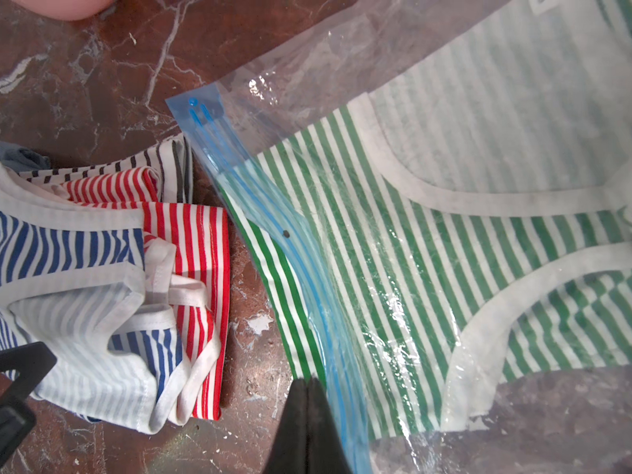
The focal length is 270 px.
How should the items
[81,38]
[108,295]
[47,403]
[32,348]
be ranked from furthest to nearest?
1. [47,403]
2. [81,38]
3. [108,295]
4. [32,348]

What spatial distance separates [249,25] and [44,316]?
237 millimetres

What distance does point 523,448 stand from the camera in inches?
6.52

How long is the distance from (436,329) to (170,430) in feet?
0.798

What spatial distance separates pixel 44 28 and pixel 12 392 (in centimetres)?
32.3

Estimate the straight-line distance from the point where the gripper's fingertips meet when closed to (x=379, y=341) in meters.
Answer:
0.095

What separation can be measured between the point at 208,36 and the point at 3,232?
20.0 centimetres

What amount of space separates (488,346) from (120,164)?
305 mm

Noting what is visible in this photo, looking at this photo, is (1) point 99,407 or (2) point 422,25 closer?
(2) point 422,25

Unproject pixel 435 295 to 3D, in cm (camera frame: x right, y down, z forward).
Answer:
(7.4, 3.4, 17.0)

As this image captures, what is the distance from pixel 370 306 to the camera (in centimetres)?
17.7

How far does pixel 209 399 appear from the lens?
0.204 meters

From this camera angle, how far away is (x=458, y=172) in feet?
0.547

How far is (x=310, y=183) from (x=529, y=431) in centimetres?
19.5

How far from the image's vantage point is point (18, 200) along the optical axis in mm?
173

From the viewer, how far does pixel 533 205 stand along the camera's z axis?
0.521ft

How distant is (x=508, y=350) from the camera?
163mm

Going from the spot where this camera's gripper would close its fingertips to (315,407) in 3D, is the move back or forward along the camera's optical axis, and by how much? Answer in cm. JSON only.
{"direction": "back", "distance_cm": 1.7}

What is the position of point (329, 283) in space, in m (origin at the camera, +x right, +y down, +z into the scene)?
(0.008, 0.029, 0.181)

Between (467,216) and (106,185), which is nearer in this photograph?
(467,216)

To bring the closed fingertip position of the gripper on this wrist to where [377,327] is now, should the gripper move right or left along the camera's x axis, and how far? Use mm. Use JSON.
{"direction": "right", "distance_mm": 43}

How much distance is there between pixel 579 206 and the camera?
0.154 m

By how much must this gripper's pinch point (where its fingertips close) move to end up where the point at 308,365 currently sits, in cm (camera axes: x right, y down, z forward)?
(-0.2, 3.3, 9.2)

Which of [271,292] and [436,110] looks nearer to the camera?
[436,110]

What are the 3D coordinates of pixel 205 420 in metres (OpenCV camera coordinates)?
(-0.096, 0.148, 0.225)

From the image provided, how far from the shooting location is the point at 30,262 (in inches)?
6.72

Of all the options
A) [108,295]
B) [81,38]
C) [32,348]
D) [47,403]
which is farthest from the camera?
[47,403]
